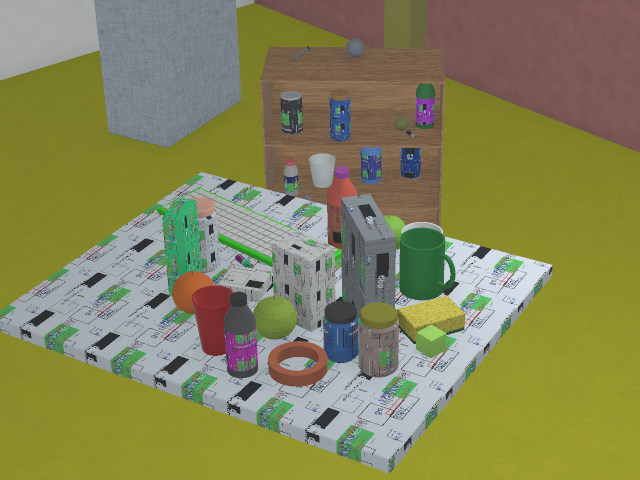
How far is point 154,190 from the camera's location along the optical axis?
4.589 m

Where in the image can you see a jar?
(340, 331)

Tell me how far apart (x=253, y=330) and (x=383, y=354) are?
232mm

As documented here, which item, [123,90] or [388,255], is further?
[123,90]

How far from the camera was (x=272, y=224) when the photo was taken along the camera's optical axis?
108.24 inches

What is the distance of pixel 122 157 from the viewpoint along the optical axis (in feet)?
15.830

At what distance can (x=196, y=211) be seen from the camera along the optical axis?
8.278 feet

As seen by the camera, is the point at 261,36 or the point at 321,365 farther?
the point at 261,36

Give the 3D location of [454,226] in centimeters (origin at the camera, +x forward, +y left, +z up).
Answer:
(432.2, -45.1, 4.5)

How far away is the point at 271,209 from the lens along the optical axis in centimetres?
284.3

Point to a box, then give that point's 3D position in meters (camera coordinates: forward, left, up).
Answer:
[366, 253], at (2.285, -0.082, -0.024)

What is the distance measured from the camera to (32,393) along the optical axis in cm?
355.7

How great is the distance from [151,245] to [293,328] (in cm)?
47.4

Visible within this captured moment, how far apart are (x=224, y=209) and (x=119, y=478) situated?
845mm

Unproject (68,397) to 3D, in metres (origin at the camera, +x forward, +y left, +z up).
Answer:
(3.537, 0.691, -0.433)

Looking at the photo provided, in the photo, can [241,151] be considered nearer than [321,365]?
No

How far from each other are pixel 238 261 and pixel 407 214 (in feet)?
5.688

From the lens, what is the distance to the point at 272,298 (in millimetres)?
2386

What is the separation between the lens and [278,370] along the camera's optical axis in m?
2.277
